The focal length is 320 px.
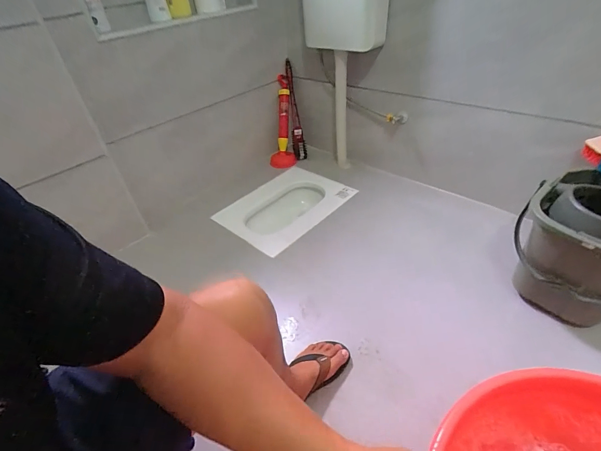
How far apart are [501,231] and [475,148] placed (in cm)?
39.4

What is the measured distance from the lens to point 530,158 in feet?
4.16

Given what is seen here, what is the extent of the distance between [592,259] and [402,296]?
1.535 ft

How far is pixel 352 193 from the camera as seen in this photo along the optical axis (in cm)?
144.0

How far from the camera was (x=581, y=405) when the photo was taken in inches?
24.14

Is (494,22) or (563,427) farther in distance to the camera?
(494,22)

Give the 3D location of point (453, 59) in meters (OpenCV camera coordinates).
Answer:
(0.513, -0.557, 1.080)

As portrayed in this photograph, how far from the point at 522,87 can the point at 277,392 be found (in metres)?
1.27

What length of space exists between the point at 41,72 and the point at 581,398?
144.1 centimetres

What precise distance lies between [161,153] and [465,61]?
3.929 ft

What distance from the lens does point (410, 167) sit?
1.62 meters

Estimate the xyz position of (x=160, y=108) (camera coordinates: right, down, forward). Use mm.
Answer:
(-555, -464, 1282)

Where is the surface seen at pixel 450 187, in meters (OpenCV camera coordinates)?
(0.722, -0.184, 1.552)

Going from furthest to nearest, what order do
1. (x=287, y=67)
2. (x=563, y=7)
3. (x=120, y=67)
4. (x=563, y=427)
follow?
(x=287, y=67) → (x=120, y=67) → (x=563, y=7) → (x=563, y=427)

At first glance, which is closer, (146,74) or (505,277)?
(505,277)

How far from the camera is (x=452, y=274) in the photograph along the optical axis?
115.7 centimetres

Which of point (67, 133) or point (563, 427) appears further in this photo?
point (67, 133)

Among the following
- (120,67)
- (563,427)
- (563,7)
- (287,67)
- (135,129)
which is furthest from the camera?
(287,67)

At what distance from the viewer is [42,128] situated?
0.90m

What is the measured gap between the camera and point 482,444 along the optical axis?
0.62 m

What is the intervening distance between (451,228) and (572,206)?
50.5 cm

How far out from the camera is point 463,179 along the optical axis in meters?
1.49

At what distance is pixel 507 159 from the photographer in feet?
4.34
